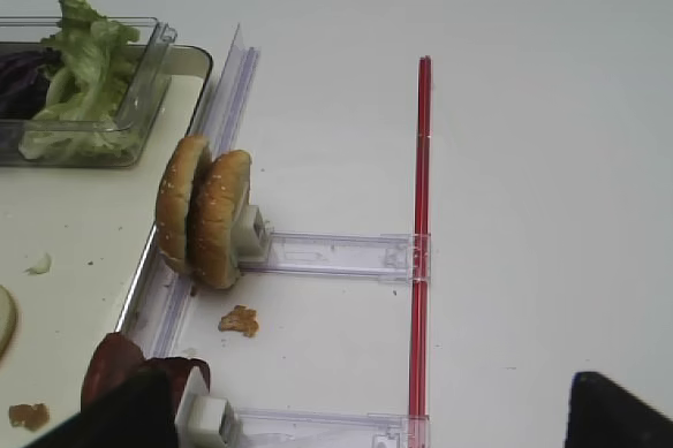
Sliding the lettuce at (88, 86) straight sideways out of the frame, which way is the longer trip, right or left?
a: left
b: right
b: right
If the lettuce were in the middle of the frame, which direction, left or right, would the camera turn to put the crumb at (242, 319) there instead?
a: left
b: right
b: right
